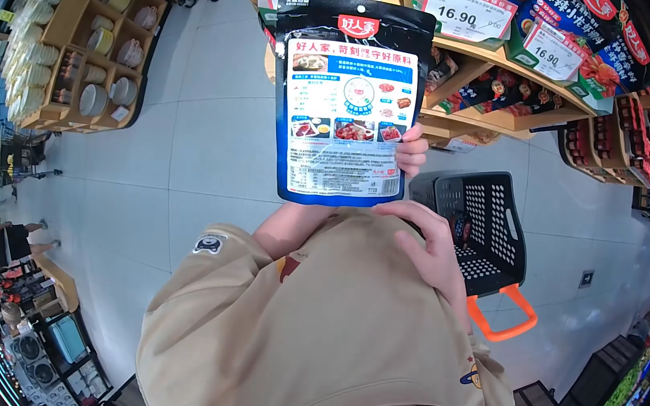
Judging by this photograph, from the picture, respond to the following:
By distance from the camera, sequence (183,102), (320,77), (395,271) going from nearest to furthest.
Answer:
(320,77)
(395,271)
(183,102)

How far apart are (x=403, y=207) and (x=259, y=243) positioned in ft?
0.691

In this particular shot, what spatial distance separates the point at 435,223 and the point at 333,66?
0.677 ft

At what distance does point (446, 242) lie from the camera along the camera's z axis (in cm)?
24.3

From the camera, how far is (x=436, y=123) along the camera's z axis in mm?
955

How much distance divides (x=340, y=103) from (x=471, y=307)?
0.759 meters

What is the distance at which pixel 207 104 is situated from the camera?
4.769ft

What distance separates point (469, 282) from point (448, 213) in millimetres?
572

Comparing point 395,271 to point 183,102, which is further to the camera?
point 183,102

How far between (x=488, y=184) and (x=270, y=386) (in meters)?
1.206

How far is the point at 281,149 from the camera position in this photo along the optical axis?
289 millimetres

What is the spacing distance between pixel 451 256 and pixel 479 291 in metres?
0.724

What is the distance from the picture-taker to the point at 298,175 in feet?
0.957

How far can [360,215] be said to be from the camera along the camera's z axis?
382 mm

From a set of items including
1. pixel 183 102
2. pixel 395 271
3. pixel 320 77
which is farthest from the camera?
pixel 183 102

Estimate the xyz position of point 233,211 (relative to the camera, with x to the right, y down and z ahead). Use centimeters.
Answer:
(-59.3, 5.6, 153.2)

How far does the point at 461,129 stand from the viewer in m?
0.916

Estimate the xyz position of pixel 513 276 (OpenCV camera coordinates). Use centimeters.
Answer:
(77.1, 29.4, 76.0)

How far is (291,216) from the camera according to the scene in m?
0.354

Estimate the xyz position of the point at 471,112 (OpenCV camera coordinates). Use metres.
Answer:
(0.468, -0.288, 0.652)

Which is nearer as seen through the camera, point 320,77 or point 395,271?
point 320,77

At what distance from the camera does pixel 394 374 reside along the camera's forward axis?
5.55 inches
